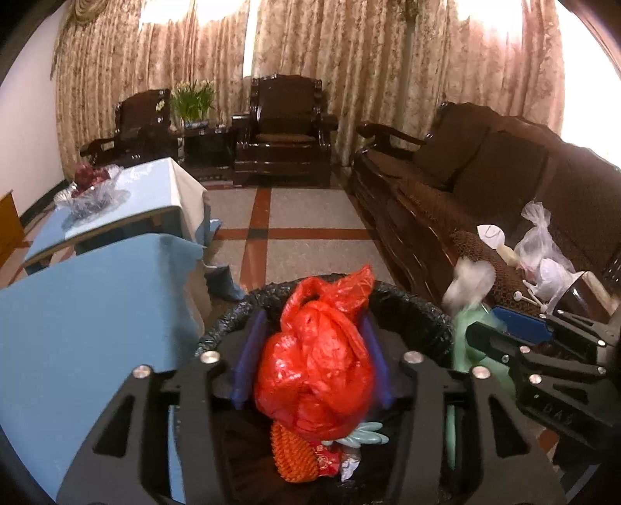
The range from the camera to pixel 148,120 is 176.5 cm.
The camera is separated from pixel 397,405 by 6.3 cm.
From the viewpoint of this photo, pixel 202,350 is 20.2 cm away.
